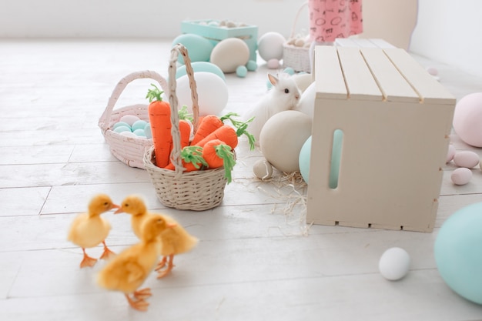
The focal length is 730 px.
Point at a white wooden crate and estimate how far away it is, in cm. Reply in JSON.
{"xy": [377, 140], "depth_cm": 151.2}
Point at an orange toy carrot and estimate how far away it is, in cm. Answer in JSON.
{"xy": [160, 125], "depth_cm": 165.2}
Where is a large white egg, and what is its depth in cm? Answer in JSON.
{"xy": [285, 139], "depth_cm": 177.8}
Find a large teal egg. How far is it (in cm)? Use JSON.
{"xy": [333, 158], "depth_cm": 159.0}
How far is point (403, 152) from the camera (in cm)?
151.6
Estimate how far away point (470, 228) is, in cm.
132.7
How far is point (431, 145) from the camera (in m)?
1.50
